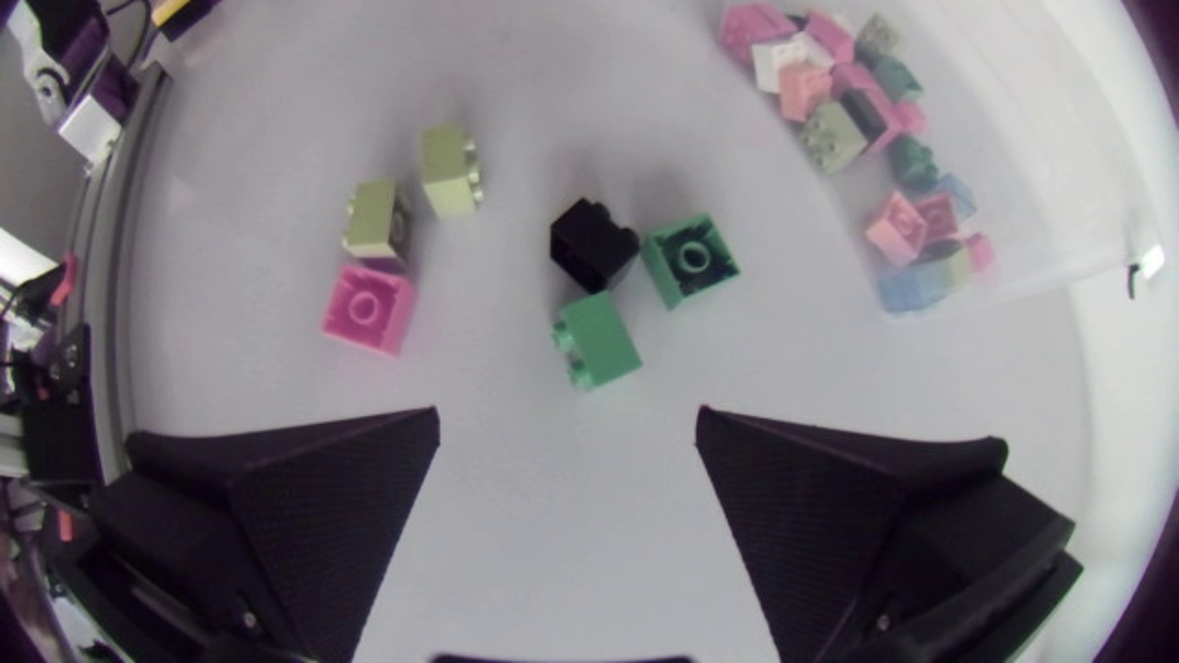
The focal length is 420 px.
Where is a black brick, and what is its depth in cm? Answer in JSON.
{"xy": [590, 240], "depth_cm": 16.0}
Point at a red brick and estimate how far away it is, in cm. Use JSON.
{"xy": [369, 306], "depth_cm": 16.1}
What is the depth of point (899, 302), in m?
0.180
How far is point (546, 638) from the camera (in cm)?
14.4
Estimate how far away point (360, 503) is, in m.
0.071
